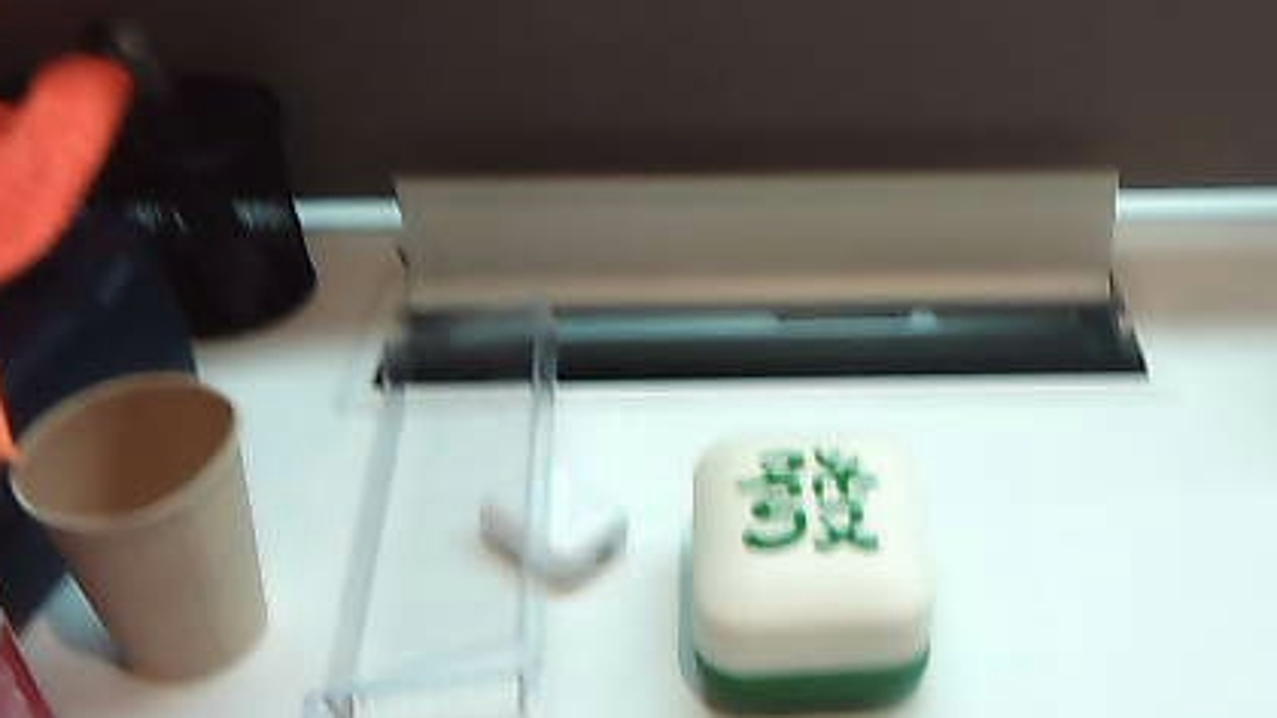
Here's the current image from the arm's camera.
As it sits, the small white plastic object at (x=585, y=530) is 1.9 cm tall.
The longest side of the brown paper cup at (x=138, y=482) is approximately 11.1 cm.
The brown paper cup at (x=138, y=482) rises 9.5 cm from the tabletop.
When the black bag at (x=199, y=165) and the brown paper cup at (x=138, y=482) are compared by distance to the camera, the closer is the brown paper cup.
